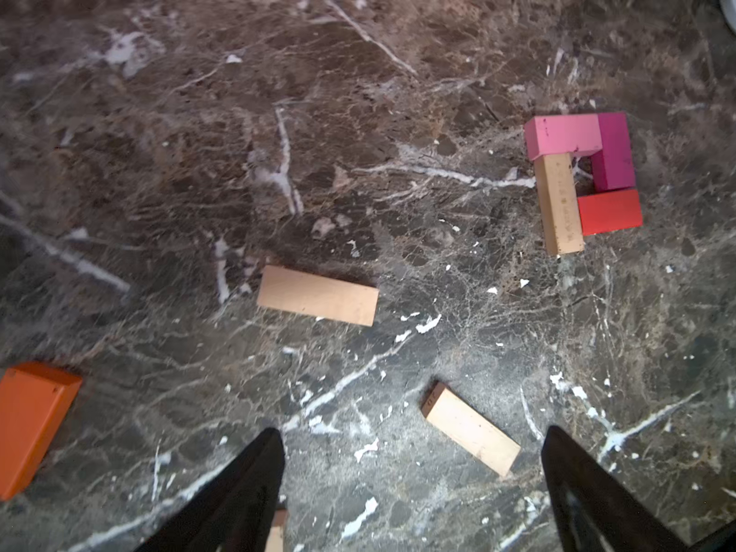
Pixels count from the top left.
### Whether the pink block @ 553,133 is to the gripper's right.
Yes

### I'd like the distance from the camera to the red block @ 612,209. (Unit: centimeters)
The depth of the red block @ 612,209 is 26 cm.

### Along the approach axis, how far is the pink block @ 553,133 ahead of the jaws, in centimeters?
In the gripper's forward direction, the gap from the tips to the pink block @ 553,133 measures 20 cm.

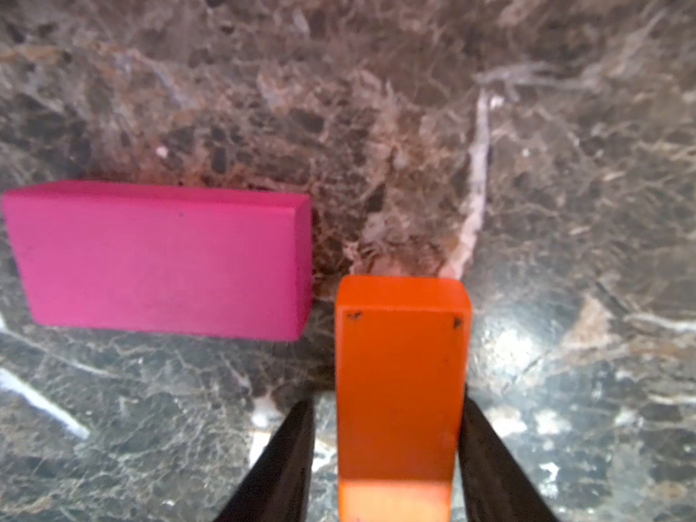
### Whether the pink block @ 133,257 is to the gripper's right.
No

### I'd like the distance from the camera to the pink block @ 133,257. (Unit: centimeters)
The depth of the pink block @ 133,257 is 7 cm.

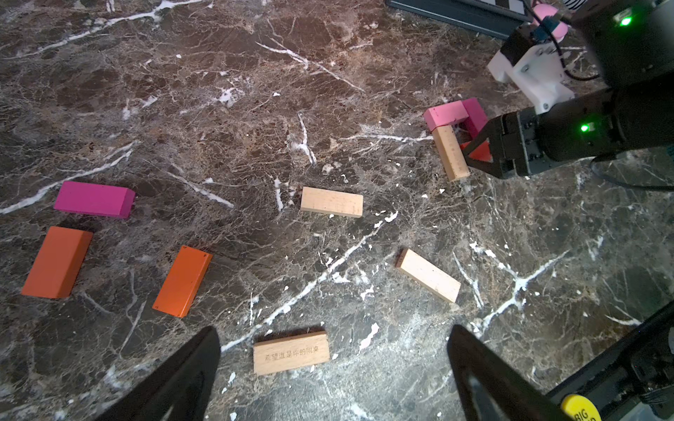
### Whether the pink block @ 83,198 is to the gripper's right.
No

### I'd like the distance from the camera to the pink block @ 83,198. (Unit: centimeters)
The depth of the pink block @ 83,198 is 24 cm.

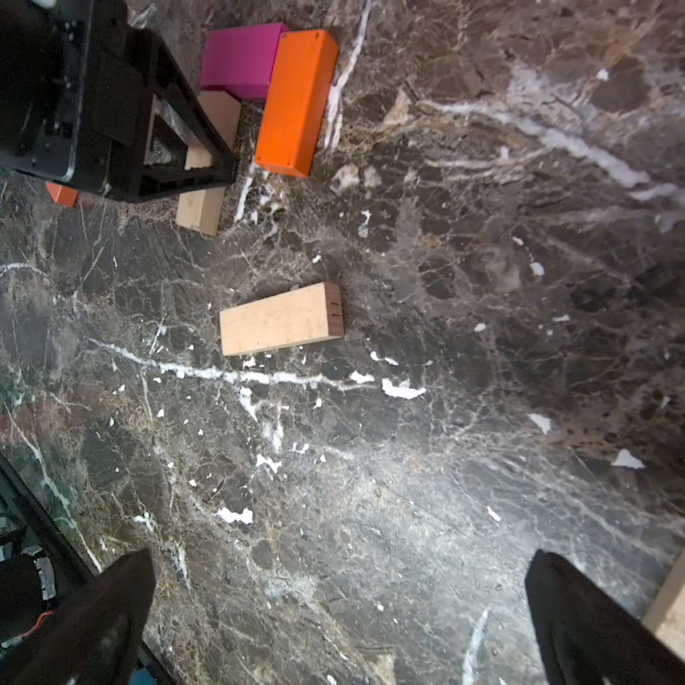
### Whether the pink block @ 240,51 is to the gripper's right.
No

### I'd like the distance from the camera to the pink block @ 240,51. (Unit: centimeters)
The depth of the pink block @ 240,51 is 21 cm.

